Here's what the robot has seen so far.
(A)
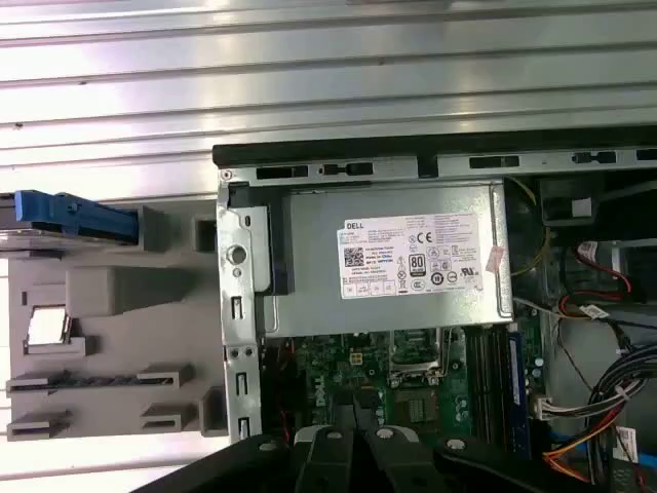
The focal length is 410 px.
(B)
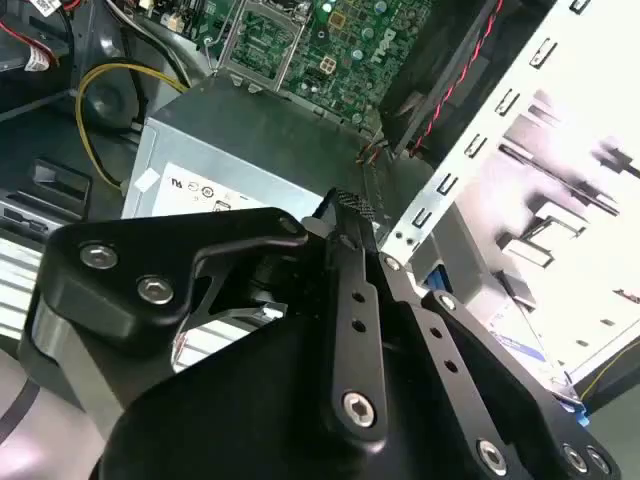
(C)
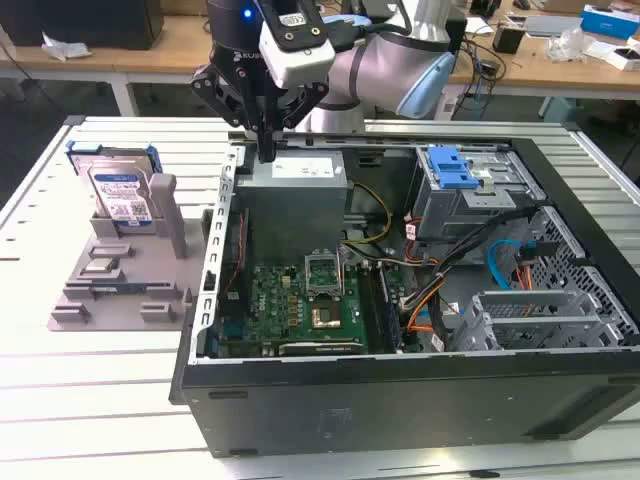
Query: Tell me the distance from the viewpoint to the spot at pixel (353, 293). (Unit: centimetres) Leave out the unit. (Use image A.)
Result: 22.0
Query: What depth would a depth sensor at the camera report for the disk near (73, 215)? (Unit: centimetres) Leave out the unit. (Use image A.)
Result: 24.6
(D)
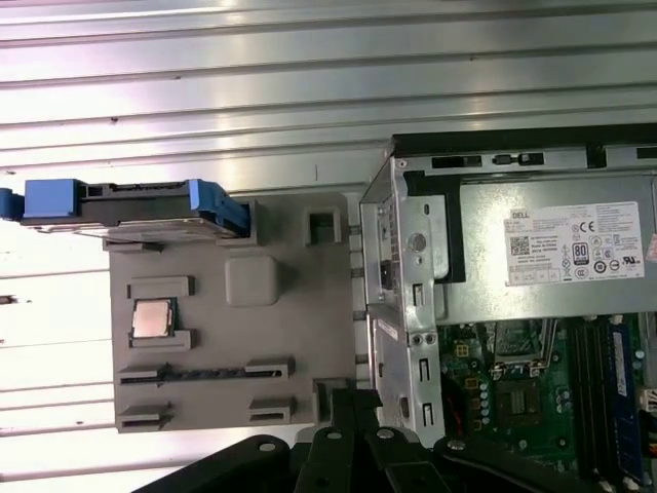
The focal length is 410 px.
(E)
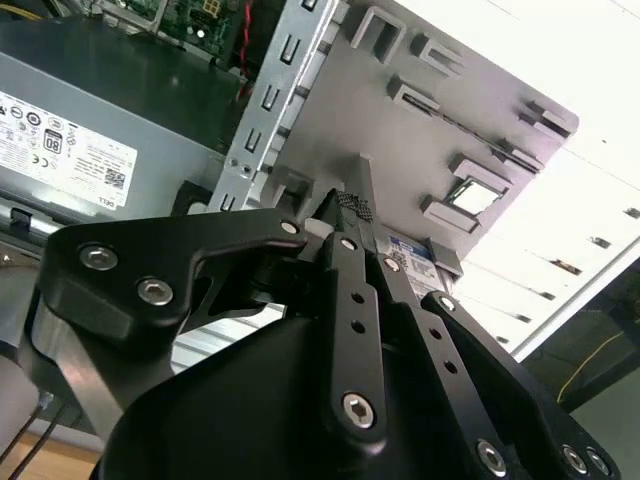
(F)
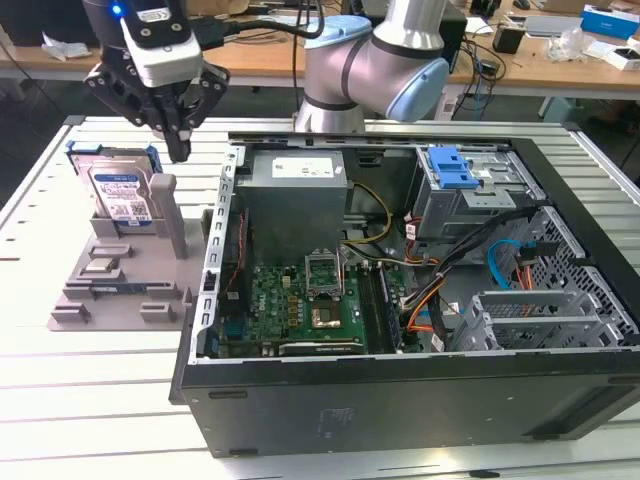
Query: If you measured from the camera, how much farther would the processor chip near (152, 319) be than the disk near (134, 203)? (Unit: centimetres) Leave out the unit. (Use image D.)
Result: 13.3
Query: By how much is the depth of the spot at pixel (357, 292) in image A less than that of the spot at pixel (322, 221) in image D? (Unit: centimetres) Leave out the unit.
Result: 13.1
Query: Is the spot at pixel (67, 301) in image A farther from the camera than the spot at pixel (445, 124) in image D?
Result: No
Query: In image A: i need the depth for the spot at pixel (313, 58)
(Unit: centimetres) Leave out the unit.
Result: 38.6
